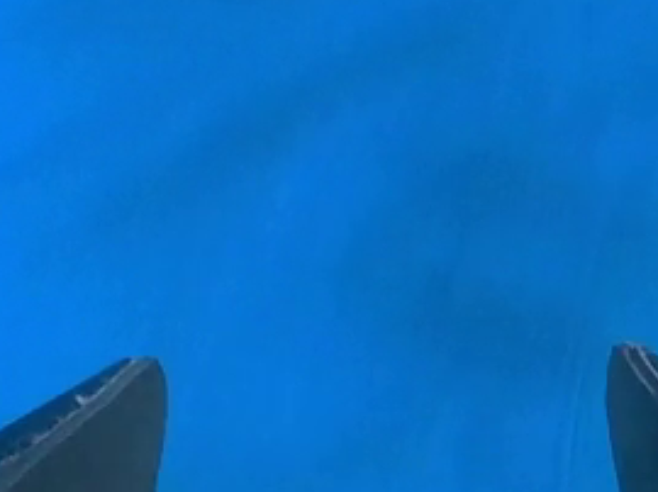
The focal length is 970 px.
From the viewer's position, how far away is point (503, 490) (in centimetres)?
24.8

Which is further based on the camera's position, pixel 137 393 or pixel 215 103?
pixel 215 103

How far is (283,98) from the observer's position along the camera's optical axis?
0.720 ft

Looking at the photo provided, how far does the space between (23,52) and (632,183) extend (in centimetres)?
14.3

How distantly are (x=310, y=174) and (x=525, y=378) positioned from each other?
73 millimetres

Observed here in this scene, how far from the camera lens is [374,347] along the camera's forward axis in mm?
239

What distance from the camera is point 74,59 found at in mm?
225

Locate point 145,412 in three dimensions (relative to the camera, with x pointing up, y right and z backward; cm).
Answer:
(-2.4, -2.6, -14.3)

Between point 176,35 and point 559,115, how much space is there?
3.44 inches

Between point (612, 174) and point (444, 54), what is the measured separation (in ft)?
0.155

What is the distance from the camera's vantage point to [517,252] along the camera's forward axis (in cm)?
22.6

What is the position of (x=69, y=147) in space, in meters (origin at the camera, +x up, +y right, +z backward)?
(0.023, -0.060, -0.232)

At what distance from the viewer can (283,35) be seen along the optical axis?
215 mm

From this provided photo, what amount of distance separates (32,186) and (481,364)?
116 millimetres

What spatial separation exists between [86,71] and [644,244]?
0.135 meters

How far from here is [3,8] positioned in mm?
223

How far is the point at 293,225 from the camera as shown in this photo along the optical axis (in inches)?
9.06

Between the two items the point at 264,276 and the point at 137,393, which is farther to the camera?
the point at 264,276

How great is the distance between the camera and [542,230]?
224 mm

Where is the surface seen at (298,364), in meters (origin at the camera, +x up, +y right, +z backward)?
(-0.030, -0.007, -0.243)
